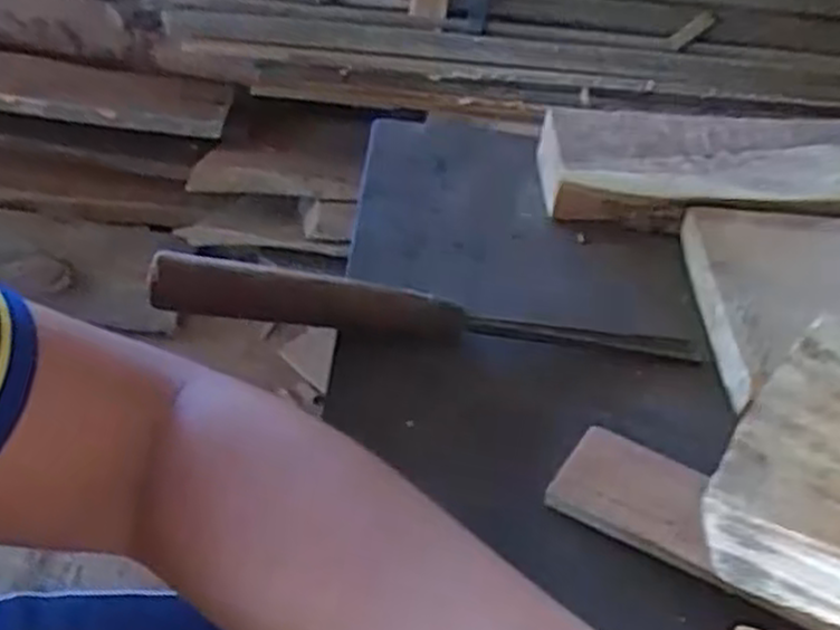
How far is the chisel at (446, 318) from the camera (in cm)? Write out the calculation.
Opposite edges: (146, 276), (700, 356)
Real size ≈ 30.4 cm
Size in pixels = √((700 − 146)² + (356 − 276)²) = 560 px
Focal length ≈ 870 px
Distance = focal length × real size / size in pixels = 870 × 30.4 / 560 = 47.2 cm
